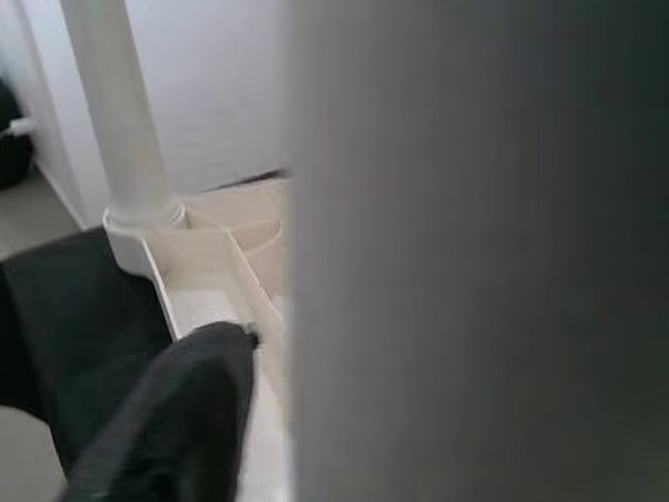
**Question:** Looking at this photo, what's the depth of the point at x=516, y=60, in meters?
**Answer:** 0.070 m

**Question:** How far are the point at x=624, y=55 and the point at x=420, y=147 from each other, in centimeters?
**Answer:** 2.7 cm

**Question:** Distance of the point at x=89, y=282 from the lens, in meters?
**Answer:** 0.365 m

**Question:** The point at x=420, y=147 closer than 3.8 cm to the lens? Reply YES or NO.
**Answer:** NO

